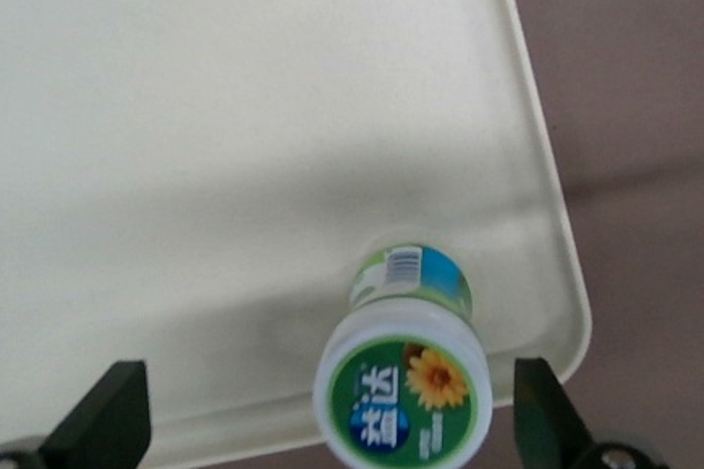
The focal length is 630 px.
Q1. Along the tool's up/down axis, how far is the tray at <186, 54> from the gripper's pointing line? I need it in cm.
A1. up: 8.0

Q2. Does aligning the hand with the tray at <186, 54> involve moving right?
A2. No.

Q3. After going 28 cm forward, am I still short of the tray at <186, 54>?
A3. No.

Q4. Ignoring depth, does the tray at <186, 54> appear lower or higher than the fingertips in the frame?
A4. Higher.

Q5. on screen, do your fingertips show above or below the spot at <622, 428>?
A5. Above.

